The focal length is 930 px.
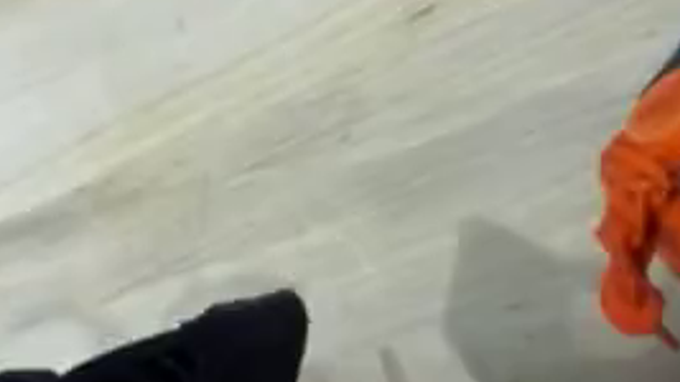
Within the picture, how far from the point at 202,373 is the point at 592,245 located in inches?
5.87

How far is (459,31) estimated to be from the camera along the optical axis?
0.974ft

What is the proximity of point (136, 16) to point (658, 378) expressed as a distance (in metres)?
0.24

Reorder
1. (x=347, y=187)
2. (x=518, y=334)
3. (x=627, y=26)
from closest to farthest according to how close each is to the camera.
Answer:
(x=627, y=26)
(x=518, y=334)
(x=347, y=187)

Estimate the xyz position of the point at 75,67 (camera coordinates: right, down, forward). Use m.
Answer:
(-0.101, -0.048, 0.395)

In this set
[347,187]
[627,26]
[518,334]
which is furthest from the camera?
[347,187]

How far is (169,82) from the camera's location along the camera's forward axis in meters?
0.37

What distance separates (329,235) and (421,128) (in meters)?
0.05

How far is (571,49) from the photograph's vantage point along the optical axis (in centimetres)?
27.5

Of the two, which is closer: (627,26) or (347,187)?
(627,26)

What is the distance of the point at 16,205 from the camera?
0.42 metres

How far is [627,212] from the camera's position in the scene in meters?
0.20

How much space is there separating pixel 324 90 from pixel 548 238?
0.315 ft

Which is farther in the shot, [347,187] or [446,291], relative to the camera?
[347,187]

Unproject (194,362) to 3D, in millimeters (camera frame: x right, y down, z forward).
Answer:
(-24, 29, 162)

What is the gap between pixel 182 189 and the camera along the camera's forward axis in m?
0.36

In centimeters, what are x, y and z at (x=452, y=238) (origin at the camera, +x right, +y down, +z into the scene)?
(3.6, 1.5, 30.0)

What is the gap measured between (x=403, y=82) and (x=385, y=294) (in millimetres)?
71

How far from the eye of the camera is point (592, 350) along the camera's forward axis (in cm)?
27.3

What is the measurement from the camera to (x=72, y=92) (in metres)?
0.40

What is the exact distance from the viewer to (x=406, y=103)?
30.9cm

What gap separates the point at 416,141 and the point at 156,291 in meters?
0.13
